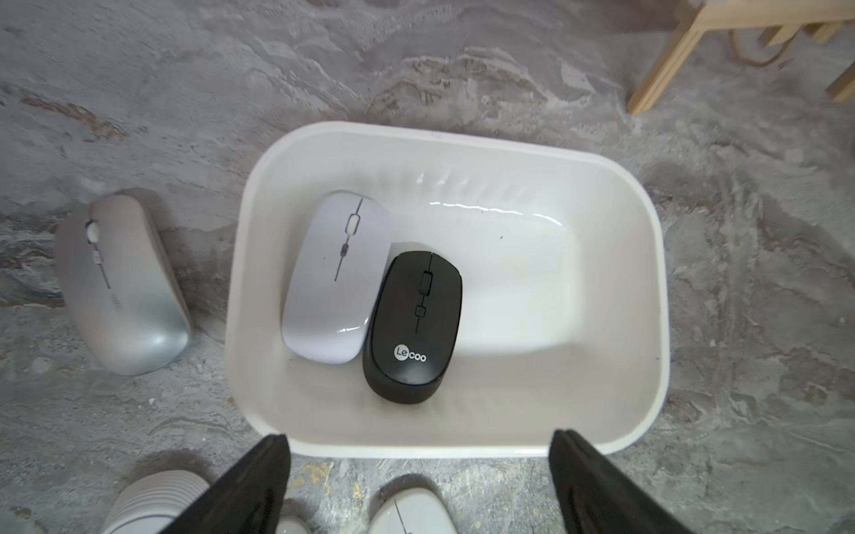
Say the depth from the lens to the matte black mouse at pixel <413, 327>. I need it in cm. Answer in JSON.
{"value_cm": 19.1}

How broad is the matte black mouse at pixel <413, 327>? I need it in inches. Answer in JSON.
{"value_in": 2.2}

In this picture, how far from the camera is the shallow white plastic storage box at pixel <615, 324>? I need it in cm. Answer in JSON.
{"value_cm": 20.5}

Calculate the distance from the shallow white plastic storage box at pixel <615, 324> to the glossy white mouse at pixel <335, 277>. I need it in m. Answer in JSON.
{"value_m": 0.191}

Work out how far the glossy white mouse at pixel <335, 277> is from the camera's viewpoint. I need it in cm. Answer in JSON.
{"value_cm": 19.0}

